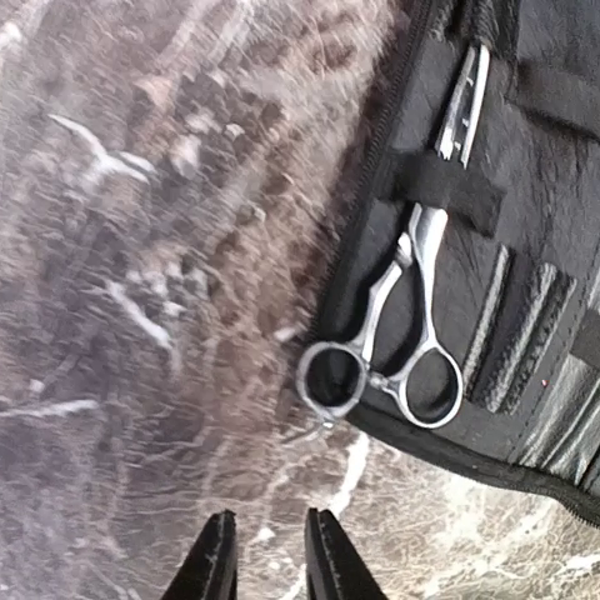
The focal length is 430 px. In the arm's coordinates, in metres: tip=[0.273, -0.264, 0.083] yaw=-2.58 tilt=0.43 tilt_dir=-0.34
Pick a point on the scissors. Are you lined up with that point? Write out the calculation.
Scissors: pixel (420, 240)
Where the gripper would land: (321, 424)
Error right in the picture ≈ 0.035 m
Error up in the picture ≈ 0.069 m
Picture right, in the arm's axes = (cos(yaw), sin(yaw)) = (cos(-2.58), sin(-2.58)) = (-0.846, -0.533)
Picture up, in the arm's axes = (-sin(yaw), cos(yaw)) = (0.533, -0.846)
Move = error right × picture right + error up × picture up = 0.035 × (-0.846, -0.533) + 0.069 × (0.533, -0.846) = (0.007, -0.077) m
New position = tip + move = (0.273, -0.264) + (0.007, -0.077) = (0.280, -0.341) m
Distance to move = √(0.007² + (-0.077)²) = 0.077 m
Lined up (within 0.02 m)? 0.077 ≥ 0.02, so no
